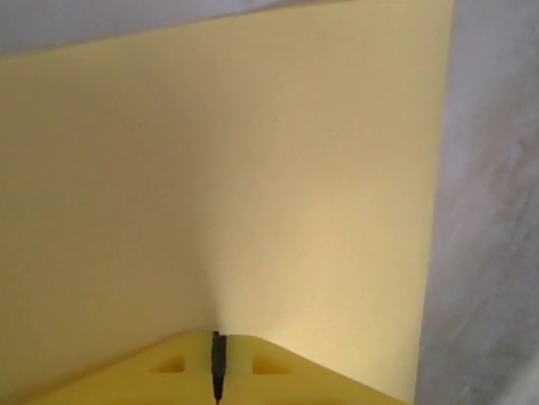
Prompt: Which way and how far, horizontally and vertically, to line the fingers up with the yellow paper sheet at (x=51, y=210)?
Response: 2.0 cm left and 3.4 cm up

